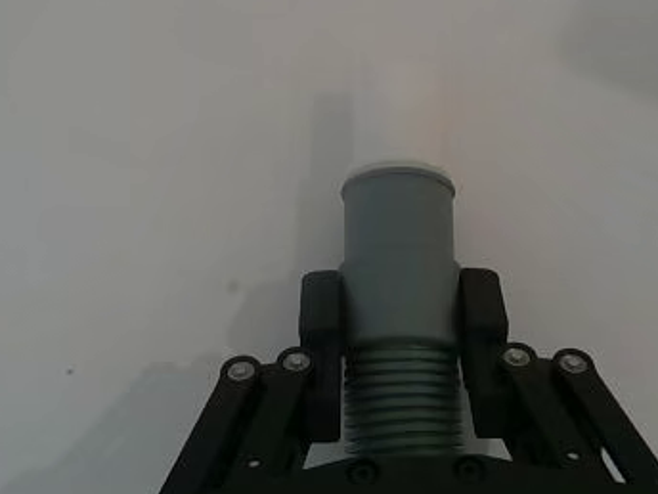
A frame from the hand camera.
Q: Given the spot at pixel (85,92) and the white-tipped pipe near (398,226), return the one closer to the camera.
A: Closer: the white-tipped pipe near (398,226)
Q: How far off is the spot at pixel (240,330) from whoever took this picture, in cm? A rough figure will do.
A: The camera is 20 centimetres from the spot at pixel (240,330).
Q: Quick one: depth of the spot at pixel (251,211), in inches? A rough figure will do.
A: Estimated at 8 inches.
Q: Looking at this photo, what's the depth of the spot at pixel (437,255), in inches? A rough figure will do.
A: 7 inches, roughly.
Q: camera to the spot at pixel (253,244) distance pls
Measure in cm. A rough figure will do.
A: Maybe 20 centimetres.
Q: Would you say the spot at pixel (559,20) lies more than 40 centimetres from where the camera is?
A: no
